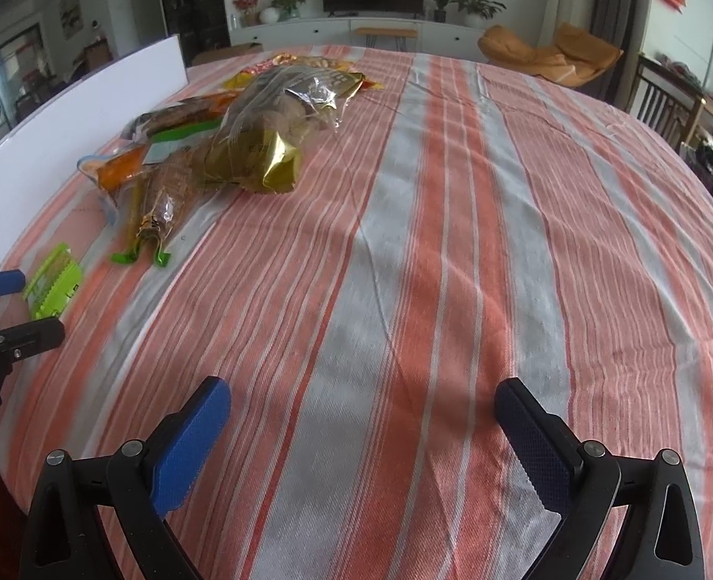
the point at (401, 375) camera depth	0.120 meters
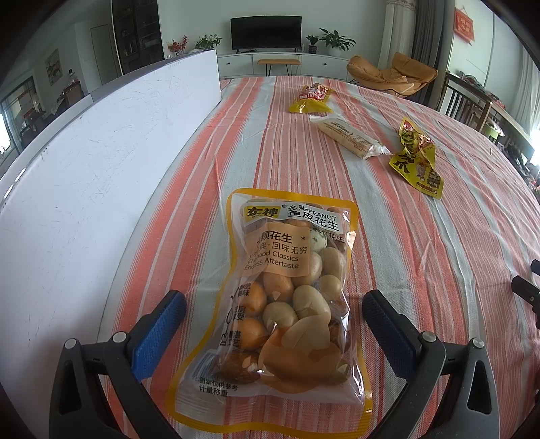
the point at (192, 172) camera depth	0.183 meters
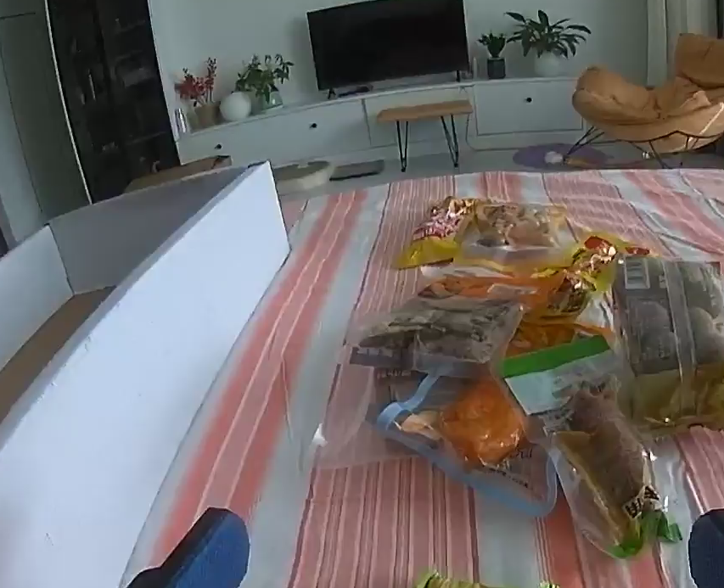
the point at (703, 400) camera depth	0.216 meters
